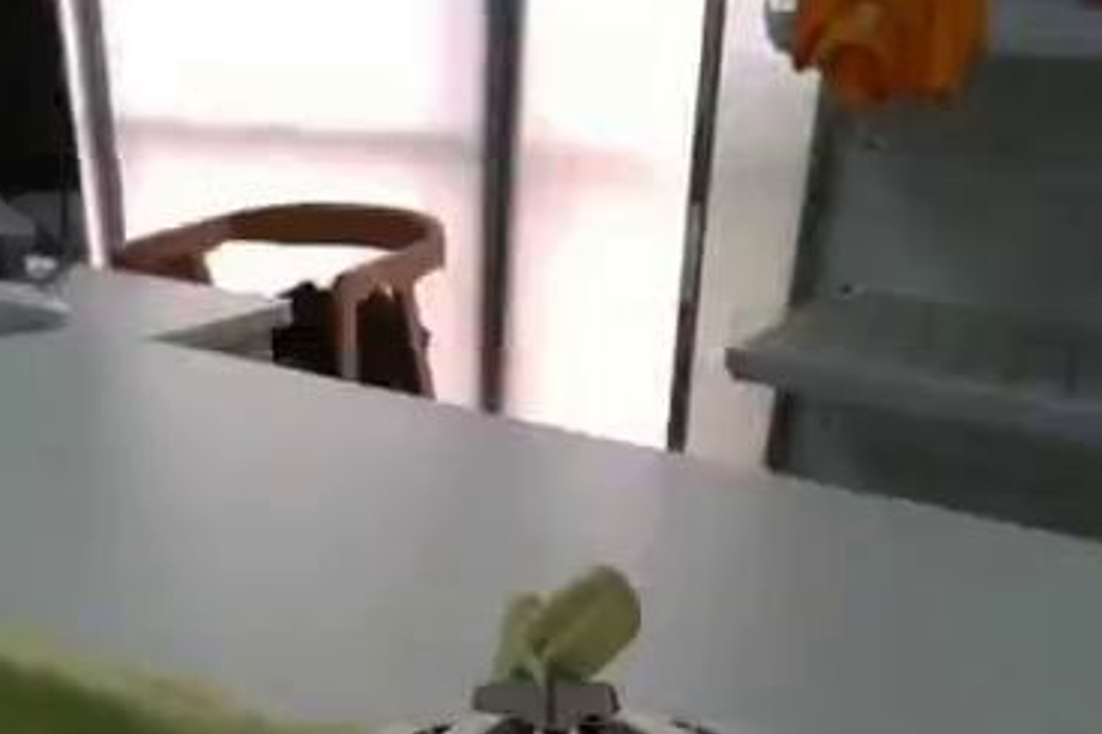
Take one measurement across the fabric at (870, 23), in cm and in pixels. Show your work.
Actual size ~ 18.3 cm
Edge pixels: (795, 23), (986, 23)
Size in pixels = 986 - 795 = 191 px
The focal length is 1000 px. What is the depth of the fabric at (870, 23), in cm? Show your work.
Distance = focal length * actual size / size in pixels = 1000 * 18.3 / 191 = 95.8 cm
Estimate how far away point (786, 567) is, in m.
0.502
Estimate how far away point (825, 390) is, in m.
1.113
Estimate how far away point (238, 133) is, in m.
2.298
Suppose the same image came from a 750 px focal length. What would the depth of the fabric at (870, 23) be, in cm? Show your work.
Distance = focal length * actual size / size in pixels = 750 * 18.3 / 191 = 71.9 cm
